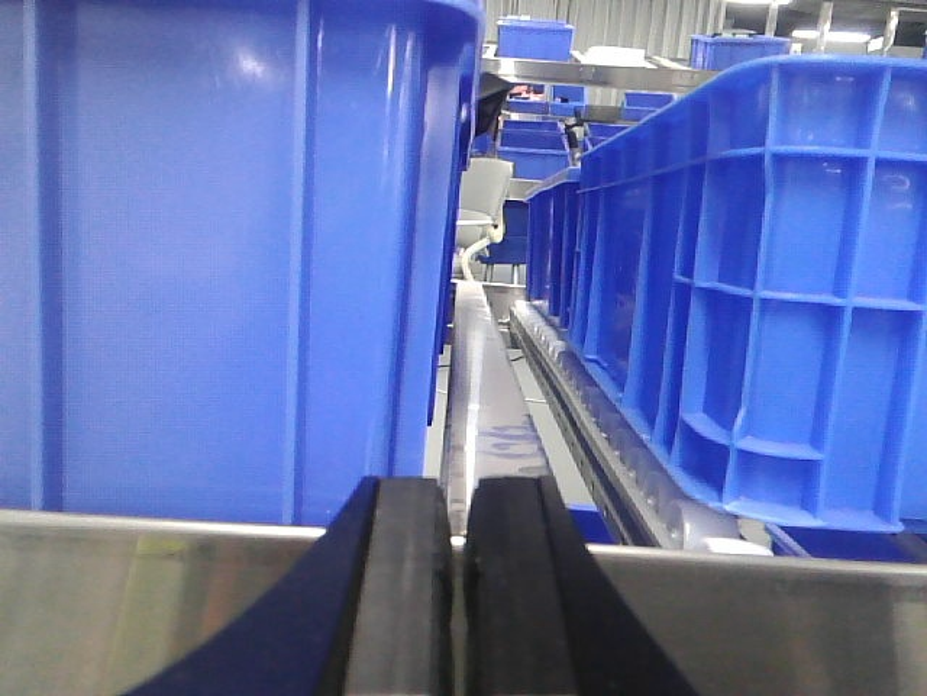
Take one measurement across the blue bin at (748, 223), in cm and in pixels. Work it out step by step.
Real size ≈ 16.1 cm
Edge pixels: (748, 64), (748, 515)
Size in pixels = 515 − 64 = 451 px
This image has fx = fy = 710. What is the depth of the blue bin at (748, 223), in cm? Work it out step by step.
Depth = focal length × real size ÷ size in pixels = 710 × 16.1 ÷ 451 = 25.3 cm
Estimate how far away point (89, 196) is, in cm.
20.4
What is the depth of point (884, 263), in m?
0.250
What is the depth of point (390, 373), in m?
0.221
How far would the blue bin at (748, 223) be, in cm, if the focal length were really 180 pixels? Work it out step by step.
Depth = focal length × real size ÷ size in pixels = 180 × 16.1 ÷ 451 = 6.4 cm
